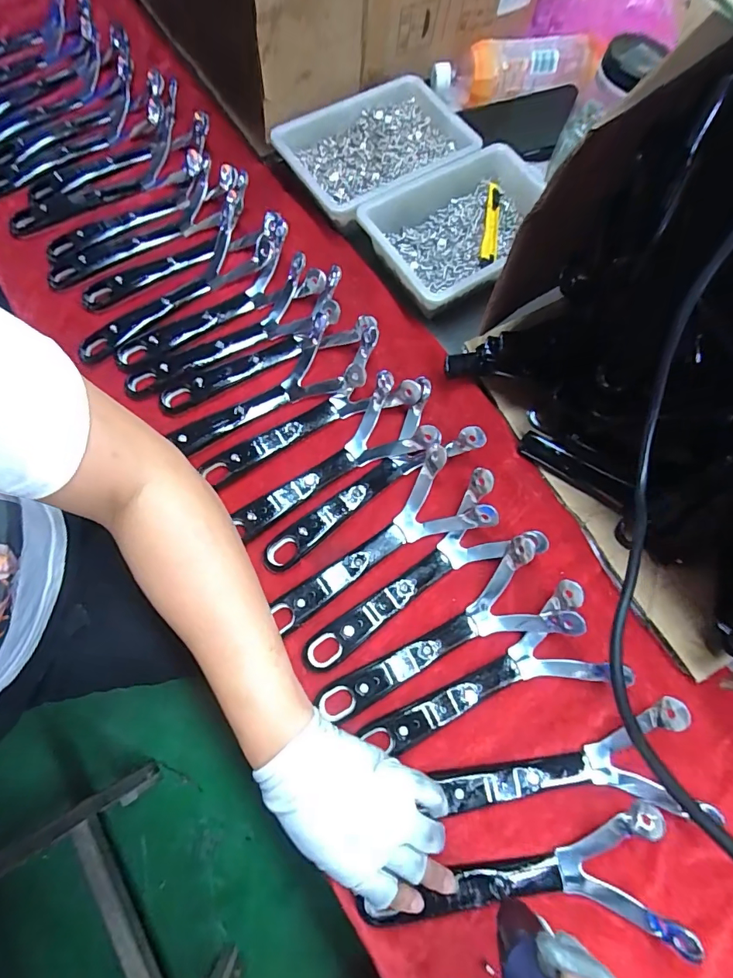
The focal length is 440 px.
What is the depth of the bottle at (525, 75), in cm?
56.9
